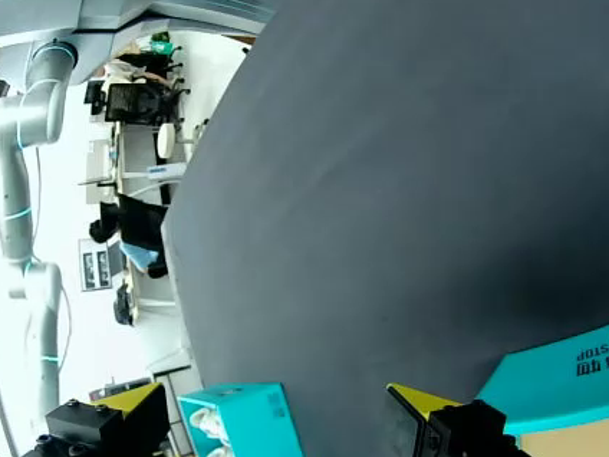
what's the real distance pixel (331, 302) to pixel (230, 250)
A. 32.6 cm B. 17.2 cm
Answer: A.
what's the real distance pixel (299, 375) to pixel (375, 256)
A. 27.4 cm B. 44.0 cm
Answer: A.
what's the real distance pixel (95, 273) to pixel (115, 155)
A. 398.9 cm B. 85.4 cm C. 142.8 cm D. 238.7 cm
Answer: C.
